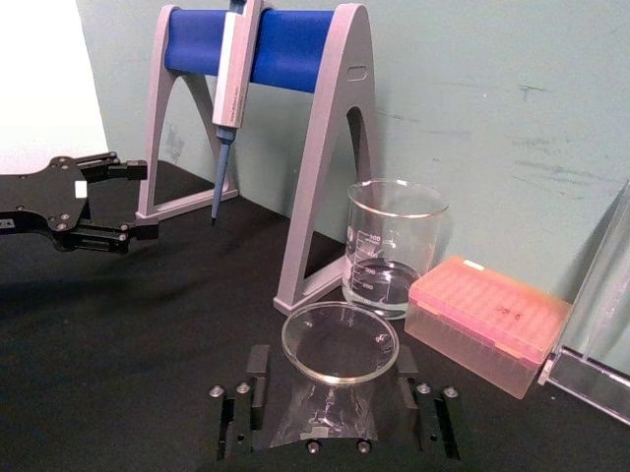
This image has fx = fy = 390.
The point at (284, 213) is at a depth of 59.3 centimetres.
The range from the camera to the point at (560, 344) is 35.1 centimetres.
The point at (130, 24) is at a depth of 72.5 centimetres.
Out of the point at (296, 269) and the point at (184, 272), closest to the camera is the point at (296, 269).
